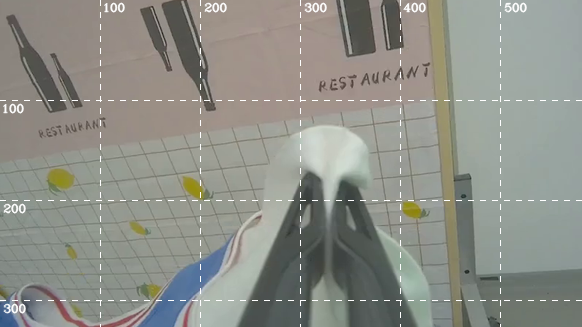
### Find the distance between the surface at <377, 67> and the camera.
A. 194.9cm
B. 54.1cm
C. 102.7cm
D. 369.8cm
B

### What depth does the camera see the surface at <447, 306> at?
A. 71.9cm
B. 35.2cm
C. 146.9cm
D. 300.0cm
A

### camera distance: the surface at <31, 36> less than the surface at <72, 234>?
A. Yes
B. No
A

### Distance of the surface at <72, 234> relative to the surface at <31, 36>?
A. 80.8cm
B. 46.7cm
B

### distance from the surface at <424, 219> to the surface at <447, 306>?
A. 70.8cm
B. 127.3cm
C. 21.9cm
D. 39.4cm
C

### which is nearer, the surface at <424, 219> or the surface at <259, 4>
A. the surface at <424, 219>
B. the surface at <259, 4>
B

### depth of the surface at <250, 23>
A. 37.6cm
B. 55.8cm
B

